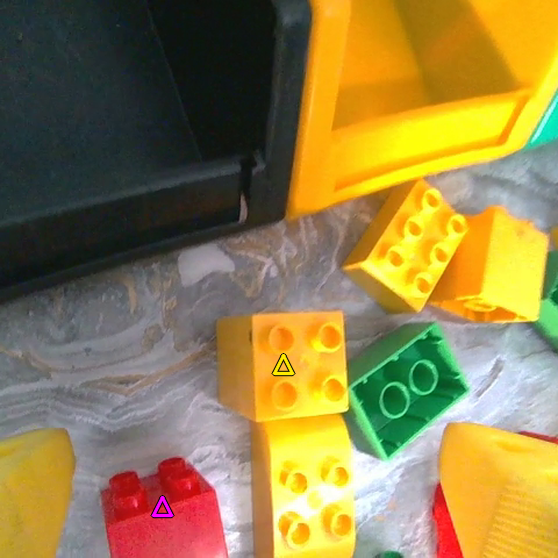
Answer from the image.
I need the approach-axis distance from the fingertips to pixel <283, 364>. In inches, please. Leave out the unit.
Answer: 1.8
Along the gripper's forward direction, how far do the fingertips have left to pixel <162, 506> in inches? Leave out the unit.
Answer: 0.8
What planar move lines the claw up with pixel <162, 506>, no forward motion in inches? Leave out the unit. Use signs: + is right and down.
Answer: -1.0, 1.7
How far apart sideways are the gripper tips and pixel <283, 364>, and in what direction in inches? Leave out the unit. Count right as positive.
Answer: 0.4
